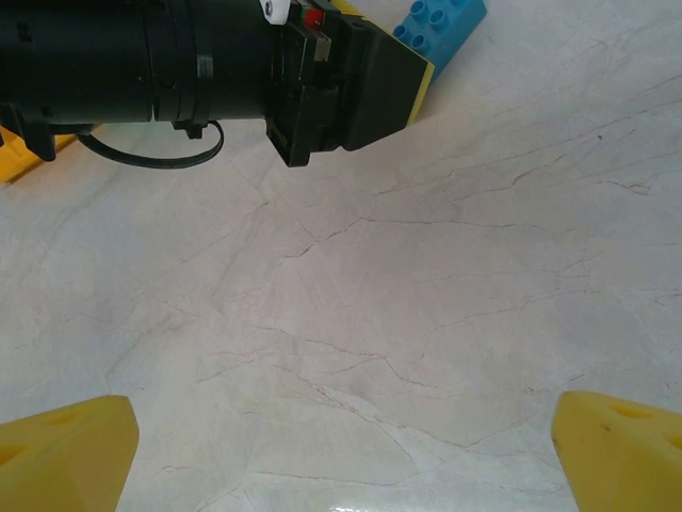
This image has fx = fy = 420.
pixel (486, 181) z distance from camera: 0.227 meters
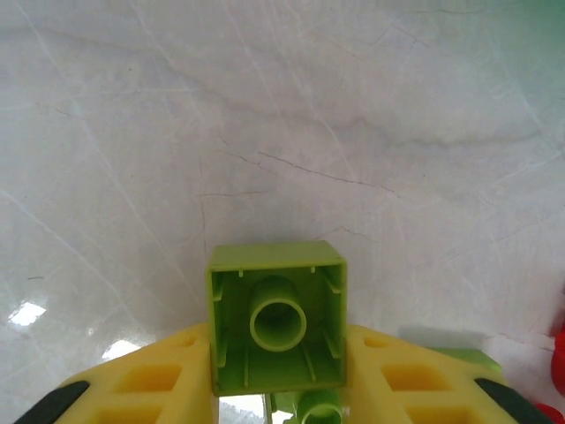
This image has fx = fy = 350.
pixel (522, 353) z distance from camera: 0.121 meters
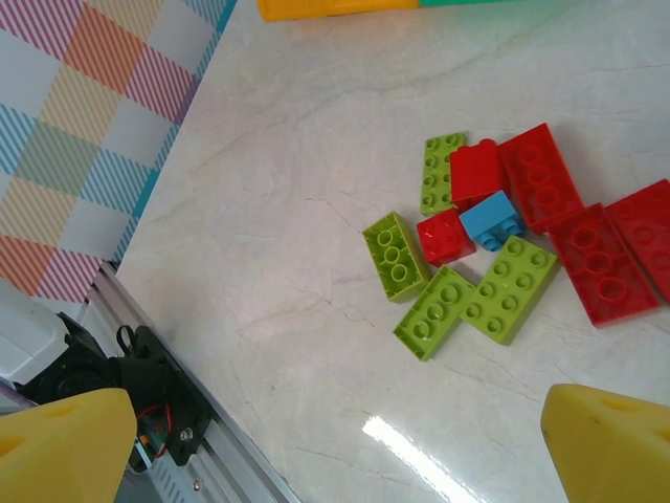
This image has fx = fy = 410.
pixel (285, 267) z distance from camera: 0.414 meters
